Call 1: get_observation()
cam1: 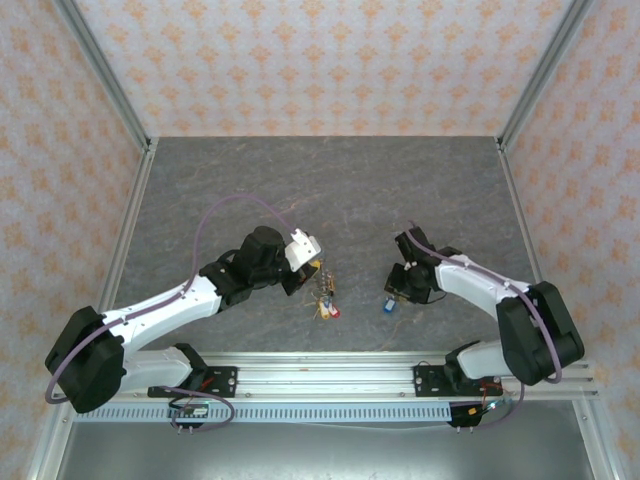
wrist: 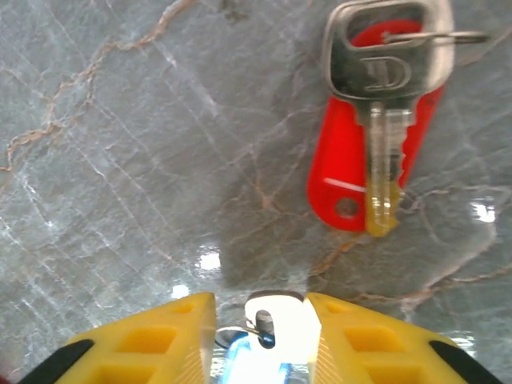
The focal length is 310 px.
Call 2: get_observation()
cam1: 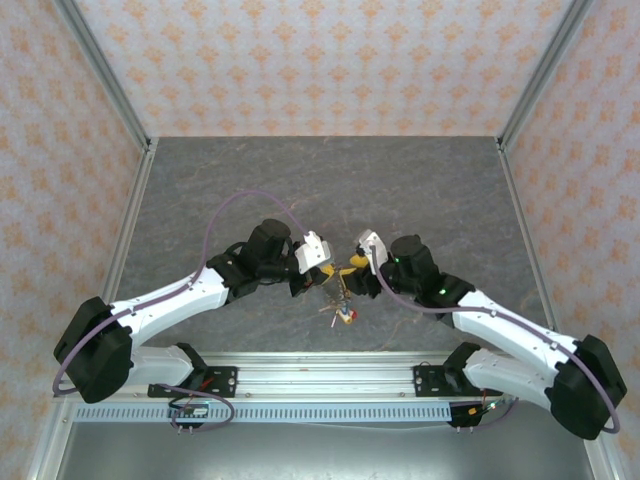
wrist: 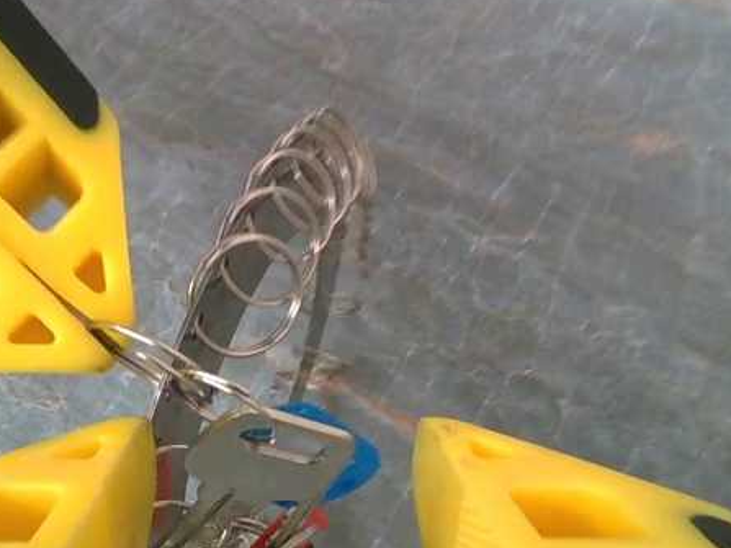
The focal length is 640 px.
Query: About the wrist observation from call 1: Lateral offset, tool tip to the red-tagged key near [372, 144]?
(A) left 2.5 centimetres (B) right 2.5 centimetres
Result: B
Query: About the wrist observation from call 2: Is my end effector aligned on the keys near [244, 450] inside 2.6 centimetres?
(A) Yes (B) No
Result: A
